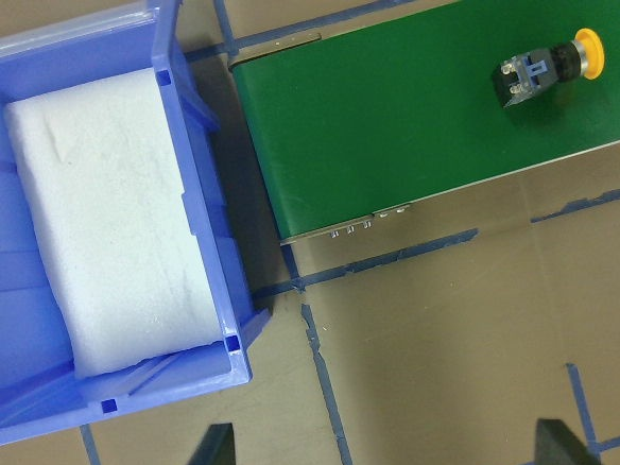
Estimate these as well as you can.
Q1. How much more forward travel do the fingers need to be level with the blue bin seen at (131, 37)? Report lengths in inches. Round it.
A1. 11

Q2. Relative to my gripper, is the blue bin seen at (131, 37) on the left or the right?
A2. left

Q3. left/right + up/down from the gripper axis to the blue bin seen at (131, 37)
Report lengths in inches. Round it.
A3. left 7, then up 8

